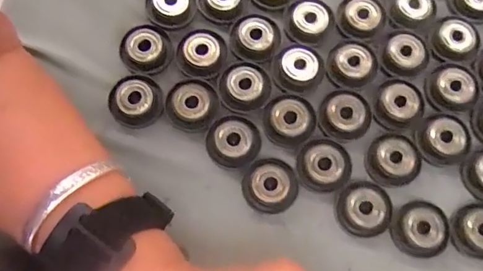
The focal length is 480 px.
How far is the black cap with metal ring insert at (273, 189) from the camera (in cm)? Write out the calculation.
Edges: (241, 185), (298, 185)
True span ≈ 3.3 cm
Apparent span = 298 − 241 = 57 px
Depth = focal length × true span / apparent span = 480 × 3.3 / 57 = 27.8 cm
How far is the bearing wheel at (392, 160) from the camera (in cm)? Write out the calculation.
Edges: (364, 160), (421, 160)
True span ≈ 3.4 cm
Apparent span = 421 − 364 = 57 px
Depth = focal length × true span / apparent span = 480 × 3.4 / 57 = 28.6 cm
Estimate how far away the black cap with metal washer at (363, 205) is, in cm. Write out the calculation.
Edges: (335, 209), (392, 209)
True span ≈ 3.3 cm
Apparent span = 392 − 335 = 57 px
Depth = focal length × true span / apparent span = 480 × 3.3 / 57 = 27.8 cm
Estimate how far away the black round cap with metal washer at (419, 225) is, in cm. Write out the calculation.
Edges: (390, 230), (448, 230)
True span ≈ 3.3 cm
Apparent span = 448 − 390 = 58 px
Depth = focal length × true span / apparent span = 480 × 3.3 / 58 = 27.3 cm
